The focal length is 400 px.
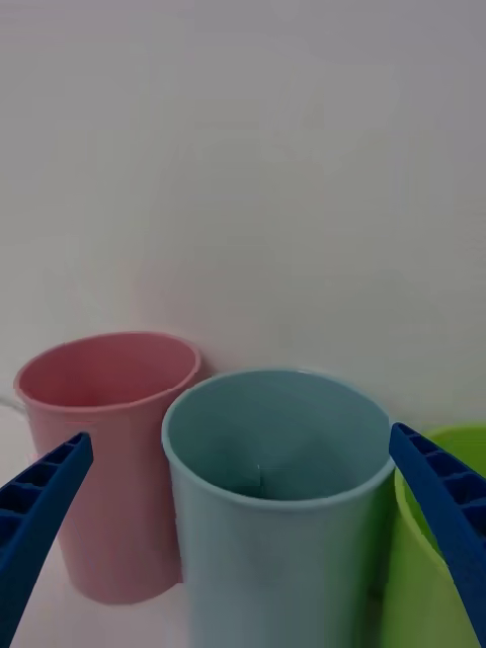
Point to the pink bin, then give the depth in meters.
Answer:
(111, 485), 0.328 meters

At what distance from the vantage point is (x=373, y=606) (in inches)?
11.20

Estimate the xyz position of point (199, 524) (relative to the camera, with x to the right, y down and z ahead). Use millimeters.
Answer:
(-24, 124, 249)

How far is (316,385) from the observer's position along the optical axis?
34.6cm

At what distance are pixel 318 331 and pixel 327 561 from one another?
17.8 centimetres

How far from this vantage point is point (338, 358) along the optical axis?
345mm

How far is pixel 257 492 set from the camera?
1.258ft

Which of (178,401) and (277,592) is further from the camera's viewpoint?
(178,401)

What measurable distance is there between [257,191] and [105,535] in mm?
328

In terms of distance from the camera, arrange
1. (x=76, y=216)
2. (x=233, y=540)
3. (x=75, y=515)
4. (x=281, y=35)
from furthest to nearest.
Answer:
(x=76, y=216) → (x=75, y=515) → (x=281, y=35) → (x=233, y=540)

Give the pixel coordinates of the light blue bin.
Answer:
(273, 567)

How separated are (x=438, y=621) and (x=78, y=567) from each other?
0.327 meters

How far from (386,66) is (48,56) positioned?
35.1 centimetres

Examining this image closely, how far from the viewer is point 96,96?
0.395m

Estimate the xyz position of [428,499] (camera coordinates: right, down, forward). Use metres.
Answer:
(0.053, 0.048, 0.110)

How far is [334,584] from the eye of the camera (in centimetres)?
24.3

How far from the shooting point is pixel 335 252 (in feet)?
1.049

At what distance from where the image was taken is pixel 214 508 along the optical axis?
9.01 inches

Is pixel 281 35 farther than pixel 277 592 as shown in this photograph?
Yes
